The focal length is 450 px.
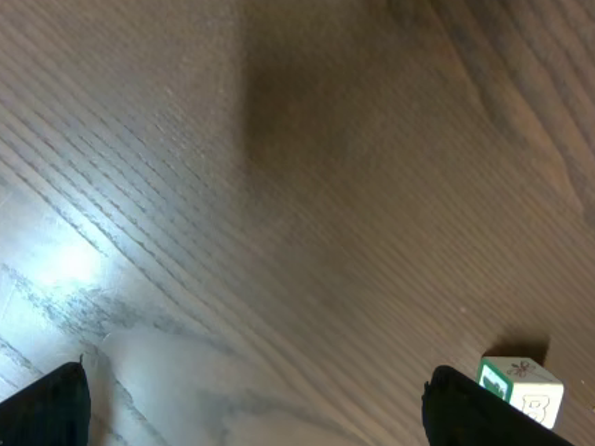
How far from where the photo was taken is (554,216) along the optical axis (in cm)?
26.1

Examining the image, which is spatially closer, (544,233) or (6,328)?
(6,328)

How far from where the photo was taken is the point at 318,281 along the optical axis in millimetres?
243

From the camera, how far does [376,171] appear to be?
235 mm

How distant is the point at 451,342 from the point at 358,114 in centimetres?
14.3

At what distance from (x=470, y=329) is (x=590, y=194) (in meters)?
0.10

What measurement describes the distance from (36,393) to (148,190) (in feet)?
0.50

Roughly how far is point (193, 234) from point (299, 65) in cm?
9.8

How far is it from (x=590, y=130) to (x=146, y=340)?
0.26 metres

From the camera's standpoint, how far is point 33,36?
0.623 ft

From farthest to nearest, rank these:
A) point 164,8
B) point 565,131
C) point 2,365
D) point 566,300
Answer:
point 566,300 > point 565,131 > point 2,365 > point 164,8

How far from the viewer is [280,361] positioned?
24.9cm

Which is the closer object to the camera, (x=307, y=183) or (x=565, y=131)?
(x=307, y=183)

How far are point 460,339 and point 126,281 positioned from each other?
0.19m

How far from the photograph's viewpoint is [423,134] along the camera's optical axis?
0.24m

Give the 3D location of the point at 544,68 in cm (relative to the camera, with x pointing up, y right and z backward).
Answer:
(7.9, 12.5, -24.0)

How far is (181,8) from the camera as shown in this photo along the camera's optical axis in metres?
0.20

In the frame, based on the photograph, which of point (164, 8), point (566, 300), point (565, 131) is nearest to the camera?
point (164, 8)

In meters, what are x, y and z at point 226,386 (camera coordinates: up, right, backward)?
(-0.092, -0.040, -0.247)

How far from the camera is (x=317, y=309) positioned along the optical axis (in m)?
0.25

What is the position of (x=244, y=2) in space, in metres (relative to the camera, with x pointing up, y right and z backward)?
(0.101, -0.025, -0.204)

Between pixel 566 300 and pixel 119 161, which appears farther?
pixel 566 300

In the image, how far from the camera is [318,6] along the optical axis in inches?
8.32
